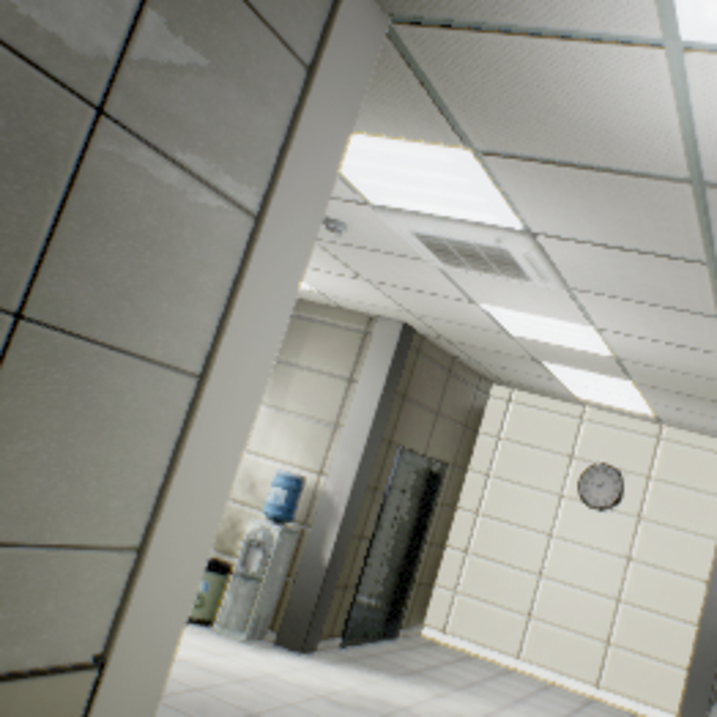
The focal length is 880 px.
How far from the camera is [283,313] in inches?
110

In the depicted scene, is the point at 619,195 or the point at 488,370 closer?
the point at 619,195

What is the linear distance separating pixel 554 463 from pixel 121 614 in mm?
9026

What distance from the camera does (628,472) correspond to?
10505 millimetres

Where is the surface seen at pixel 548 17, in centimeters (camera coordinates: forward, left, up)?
(256, -59, 104)

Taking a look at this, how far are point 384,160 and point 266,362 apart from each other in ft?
6.16

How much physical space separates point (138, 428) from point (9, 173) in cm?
76

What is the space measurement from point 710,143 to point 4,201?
2.29 metres

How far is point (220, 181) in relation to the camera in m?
2.45

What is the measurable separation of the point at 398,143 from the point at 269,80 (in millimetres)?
1584

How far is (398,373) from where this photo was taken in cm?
893

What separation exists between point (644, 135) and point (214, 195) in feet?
5.33

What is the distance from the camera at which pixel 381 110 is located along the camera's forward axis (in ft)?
12.2

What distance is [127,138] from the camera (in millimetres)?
2139

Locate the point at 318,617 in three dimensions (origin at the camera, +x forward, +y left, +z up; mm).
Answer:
(8608, 309, -2441)

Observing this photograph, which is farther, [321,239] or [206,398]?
[321,239]

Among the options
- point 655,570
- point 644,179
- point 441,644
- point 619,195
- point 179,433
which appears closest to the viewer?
point 179,433

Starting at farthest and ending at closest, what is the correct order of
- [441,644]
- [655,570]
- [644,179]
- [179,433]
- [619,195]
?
1. [441,644]
2. [655,570]
3. [619,195]
4. [644,179]
5. [179,433]

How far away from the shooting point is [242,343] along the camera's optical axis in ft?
8.69

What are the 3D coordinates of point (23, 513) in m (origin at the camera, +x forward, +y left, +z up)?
(2.15, 0.74, -0.34)

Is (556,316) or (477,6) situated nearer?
(477,6)

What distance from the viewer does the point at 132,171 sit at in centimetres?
218

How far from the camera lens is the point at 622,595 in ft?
33.5
